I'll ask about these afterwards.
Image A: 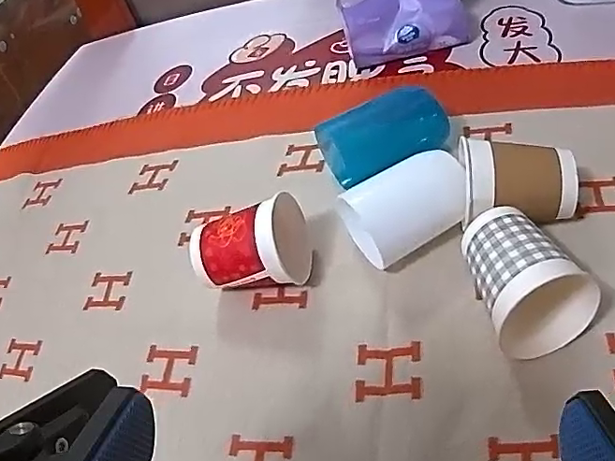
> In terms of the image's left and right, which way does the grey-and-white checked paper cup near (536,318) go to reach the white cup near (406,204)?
left
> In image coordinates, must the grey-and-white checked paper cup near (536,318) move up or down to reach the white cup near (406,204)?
up
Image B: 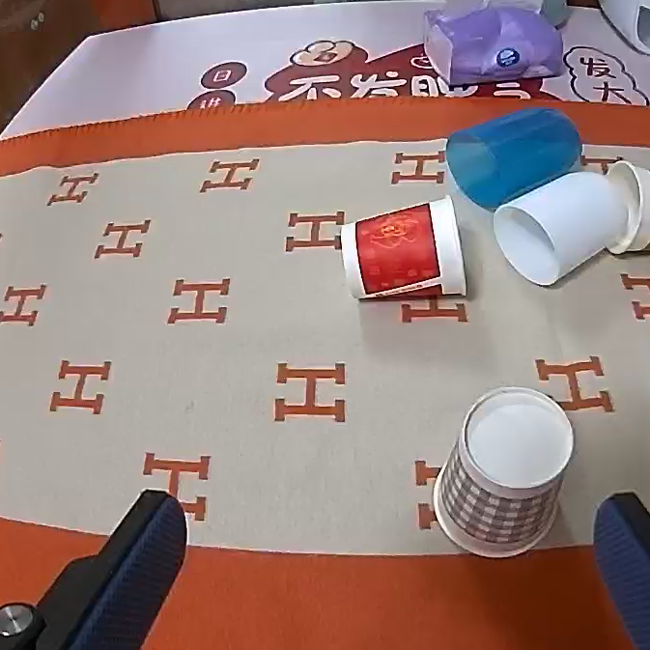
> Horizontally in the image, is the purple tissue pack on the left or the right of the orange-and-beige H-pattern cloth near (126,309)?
right
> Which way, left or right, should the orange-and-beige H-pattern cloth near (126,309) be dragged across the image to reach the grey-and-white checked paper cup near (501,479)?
right
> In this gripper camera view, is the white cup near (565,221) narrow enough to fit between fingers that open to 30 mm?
nope
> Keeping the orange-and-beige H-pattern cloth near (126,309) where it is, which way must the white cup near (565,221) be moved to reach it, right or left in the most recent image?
left
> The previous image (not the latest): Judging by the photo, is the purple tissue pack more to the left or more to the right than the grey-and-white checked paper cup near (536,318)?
left
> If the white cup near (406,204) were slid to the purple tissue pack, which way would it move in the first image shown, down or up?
up
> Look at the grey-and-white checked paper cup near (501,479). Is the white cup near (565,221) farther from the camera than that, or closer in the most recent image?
farther
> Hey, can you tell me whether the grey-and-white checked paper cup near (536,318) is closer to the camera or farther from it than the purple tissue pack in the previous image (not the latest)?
closer
